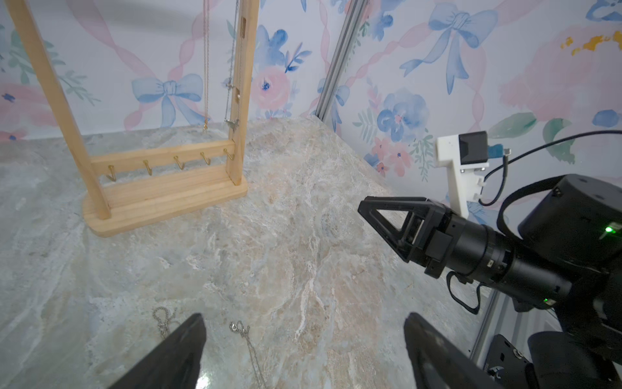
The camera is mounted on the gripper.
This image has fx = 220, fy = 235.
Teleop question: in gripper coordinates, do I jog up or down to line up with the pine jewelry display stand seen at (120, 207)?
Go down.
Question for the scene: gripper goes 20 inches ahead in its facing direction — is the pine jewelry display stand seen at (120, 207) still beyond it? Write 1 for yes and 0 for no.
0
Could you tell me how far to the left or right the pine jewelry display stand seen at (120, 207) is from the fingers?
Probably 11.4 inches to the left.
